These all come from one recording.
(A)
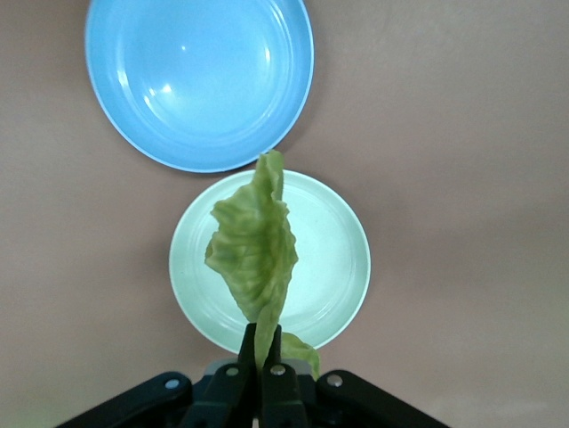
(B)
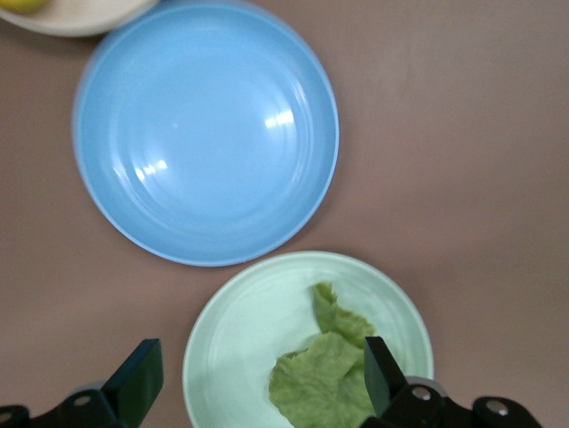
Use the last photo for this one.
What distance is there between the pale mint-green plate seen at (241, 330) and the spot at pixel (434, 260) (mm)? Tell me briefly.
Best guess: 161 mm.
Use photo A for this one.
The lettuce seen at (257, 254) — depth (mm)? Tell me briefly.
Looks like 139 mm.
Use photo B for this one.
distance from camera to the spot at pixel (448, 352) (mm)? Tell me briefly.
Estimated at 274 mm.
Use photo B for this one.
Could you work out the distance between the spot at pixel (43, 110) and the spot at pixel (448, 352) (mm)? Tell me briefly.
I'd say 367 mm.
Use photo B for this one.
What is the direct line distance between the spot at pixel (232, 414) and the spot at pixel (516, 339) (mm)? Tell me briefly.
Best guess: 232 mm.
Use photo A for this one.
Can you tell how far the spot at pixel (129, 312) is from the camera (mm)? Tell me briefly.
Roughly 382 mm.
